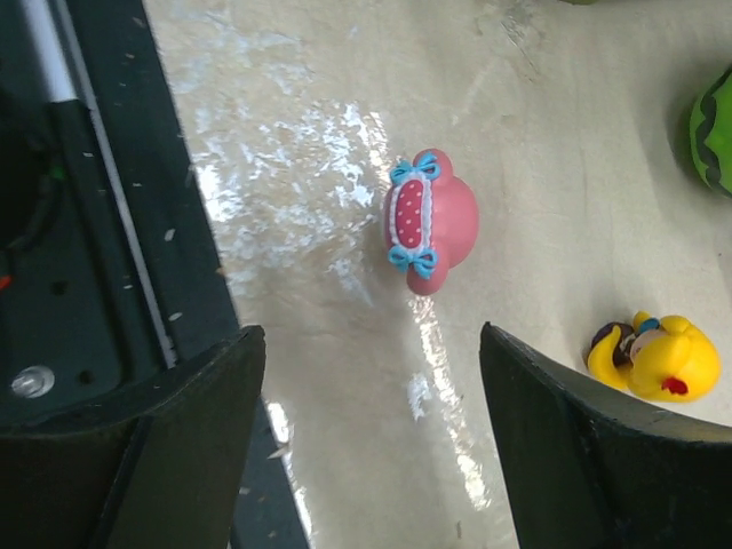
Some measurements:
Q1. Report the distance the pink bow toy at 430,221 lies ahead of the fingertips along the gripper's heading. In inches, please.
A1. 1.6 inches

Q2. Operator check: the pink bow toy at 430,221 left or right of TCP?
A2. right

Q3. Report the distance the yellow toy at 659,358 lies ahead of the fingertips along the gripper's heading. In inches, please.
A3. 0.3 inches

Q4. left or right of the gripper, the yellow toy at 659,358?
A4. right

